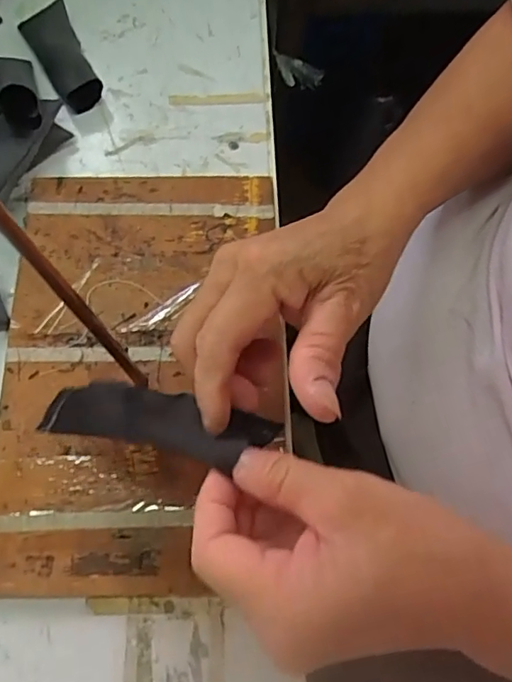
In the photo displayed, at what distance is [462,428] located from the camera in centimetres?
31.3

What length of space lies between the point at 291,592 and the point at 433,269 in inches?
8.85

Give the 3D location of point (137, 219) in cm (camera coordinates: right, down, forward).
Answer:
(-8.4, -8.6, 38.3)

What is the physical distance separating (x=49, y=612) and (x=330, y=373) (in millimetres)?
225

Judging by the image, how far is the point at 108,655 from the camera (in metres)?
0.32

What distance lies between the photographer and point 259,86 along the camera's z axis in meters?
0.43

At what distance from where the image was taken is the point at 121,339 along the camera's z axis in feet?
1.17

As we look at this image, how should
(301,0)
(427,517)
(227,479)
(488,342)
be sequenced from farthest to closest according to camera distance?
(301,0)
(488,342)
(227,479)
(427,517)

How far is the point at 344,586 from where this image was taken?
186 mm

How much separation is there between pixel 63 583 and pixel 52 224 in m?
0.23

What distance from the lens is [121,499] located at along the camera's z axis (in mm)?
330

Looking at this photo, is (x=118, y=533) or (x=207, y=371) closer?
(x=207, y=371)

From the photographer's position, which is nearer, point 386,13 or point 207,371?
point 207,371

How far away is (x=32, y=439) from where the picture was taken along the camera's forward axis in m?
0.34

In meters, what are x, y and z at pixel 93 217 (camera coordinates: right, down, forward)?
(-0.115, -0.088, 0.382)

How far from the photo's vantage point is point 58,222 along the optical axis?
14.95 inches

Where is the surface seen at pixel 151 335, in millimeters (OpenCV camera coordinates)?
(-69, -4, 360)

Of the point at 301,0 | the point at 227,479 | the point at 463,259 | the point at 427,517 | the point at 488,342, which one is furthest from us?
the point at 301,0

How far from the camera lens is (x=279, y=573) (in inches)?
7.50

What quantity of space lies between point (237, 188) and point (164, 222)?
6.0 centimetres

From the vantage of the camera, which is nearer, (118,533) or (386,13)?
(118,533)

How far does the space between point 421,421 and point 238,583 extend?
17.0 cm

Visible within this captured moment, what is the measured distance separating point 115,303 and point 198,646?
207 millimetres
